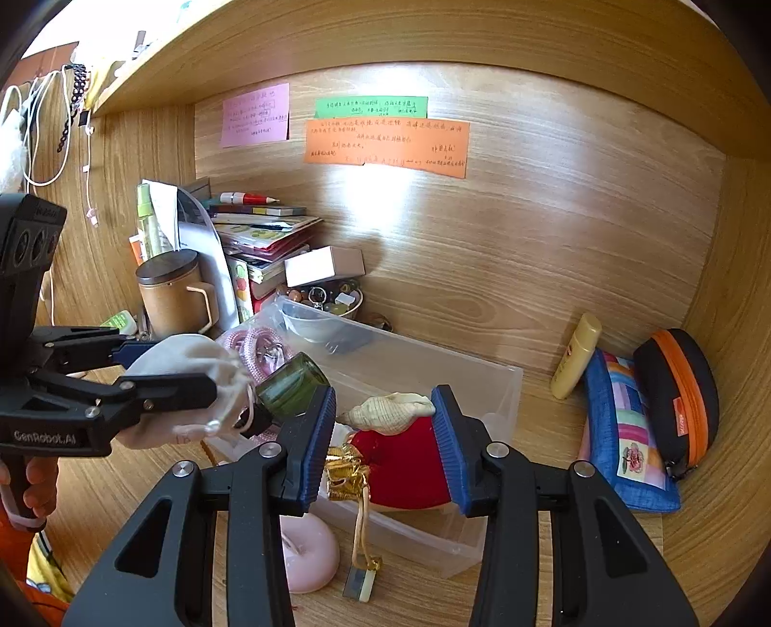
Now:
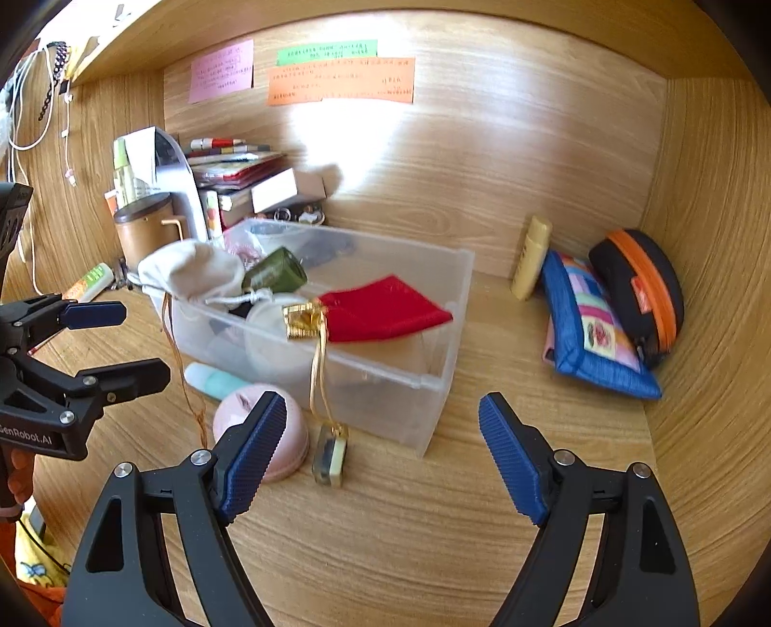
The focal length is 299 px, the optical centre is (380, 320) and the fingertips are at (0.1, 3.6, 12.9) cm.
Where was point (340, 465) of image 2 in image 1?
[370, 592]
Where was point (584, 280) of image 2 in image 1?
[626, 389]
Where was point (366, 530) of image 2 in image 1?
out of view
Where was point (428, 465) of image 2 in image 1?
[450, 585]
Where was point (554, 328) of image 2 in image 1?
[591, 445]
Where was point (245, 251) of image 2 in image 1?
[271, 337]
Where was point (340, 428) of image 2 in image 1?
[373, 562]
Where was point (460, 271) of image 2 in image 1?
[506, 387]
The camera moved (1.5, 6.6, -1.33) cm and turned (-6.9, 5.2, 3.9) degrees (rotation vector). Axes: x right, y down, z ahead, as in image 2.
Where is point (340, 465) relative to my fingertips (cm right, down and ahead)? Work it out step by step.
Same point in image 1: (370, 592)
Lens distortion: too large to triangulate
Depth ~ 15.6 cm
Right of the camera ~ -2.3 cm
Down from the camera ~ 8.3 cm
Offset = (right, down, depth) - fingertips = (-2.3, 8.3, 15.6) - (0.1, 3.6, 12.9) = (-2.4, 4.7, 2.7) cm
Between the fingers? no
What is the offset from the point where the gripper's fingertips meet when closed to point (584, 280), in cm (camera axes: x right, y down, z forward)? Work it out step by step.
Same point in image 1: (626, 389)
Lens distortion: too large to triangulate
Depth ~ 25.3 cm
Right of the camera ~ 20.9 cm
Down from the camera ~ -4.2 cm
Offset = (right, down, depth) - fingertips = (20.9, -4.2, 25.3) - (0.1, 3.6, 12.9) = (20.8, -7.8, 12.4) cm
Between the fingers? no
